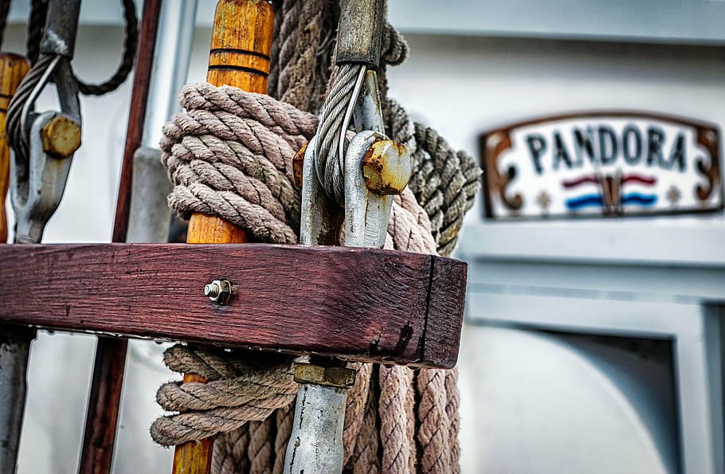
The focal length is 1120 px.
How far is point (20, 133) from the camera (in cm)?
86.9
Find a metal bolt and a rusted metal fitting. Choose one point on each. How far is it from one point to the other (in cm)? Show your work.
Metal bolt: pixel (386, 167), depth ≈ 65.5 cm
Rusted metal fitting: pixel (324, 375), depth ≈ 67.5 cm
Offset in the image plane ≈ 13.0 cm
Depth offset = 67.5 − 65.5 = 2.0 cm
Distance = √(offset in the image plane² + depth offset²) = √(13.0² + 2.0²) = 13.2 cm
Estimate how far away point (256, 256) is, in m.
0.653
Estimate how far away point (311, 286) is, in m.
0.630
